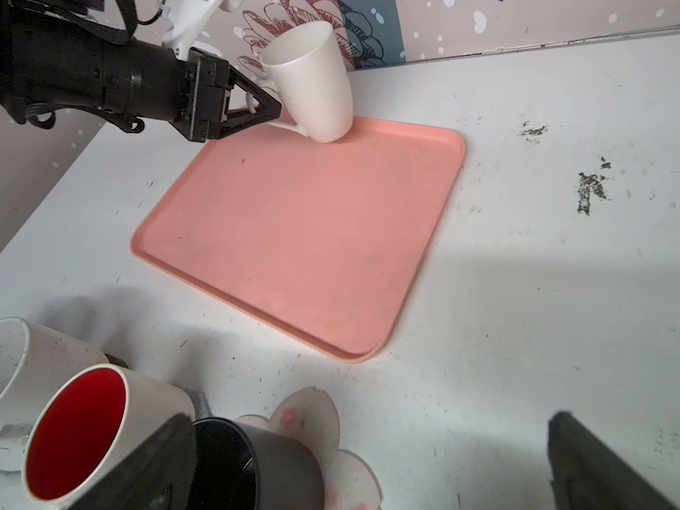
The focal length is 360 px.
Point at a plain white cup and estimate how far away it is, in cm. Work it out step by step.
Location: (310, 78)
Endpoints: (278, 95), (347, 72)
Apparent size = sqrt((347 - 278)**2 + (95 - 72)**2) = 73 px
Real size ~ 7.6 cm
Depth = focal length * real size / apparent size = 360 * 7.6 / 73 = 37.5 cm
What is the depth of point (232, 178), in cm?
49.6
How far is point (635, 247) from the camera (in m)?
0.30
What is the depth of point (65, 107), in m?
0.26
